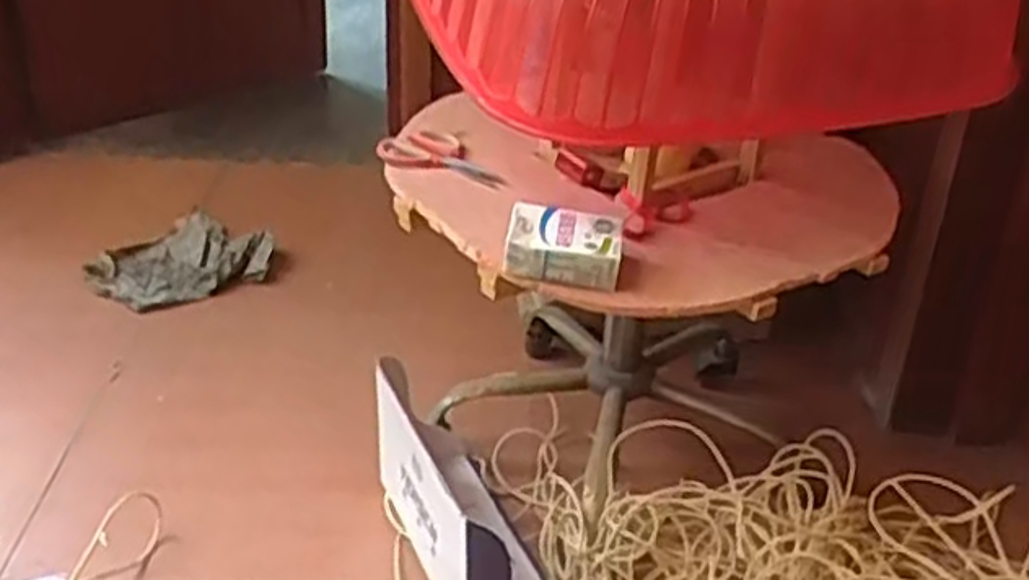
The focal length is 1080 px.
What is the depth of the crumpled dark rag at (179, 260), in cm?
171.5
